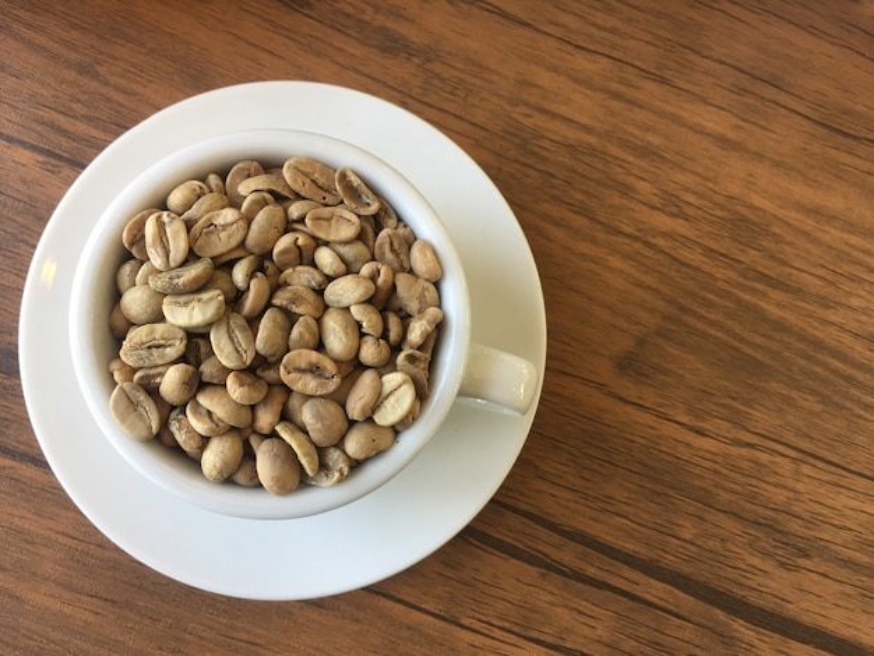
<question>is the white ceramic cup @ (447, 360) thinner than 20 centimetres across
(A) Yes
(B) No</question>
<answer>A</answer>
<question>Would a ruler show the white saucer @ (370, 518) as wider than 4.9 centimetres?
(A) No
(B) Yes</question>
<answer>B</answer>
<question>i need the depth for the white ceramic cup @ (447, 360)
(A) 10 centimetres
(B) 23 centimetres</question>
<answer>B</answer>
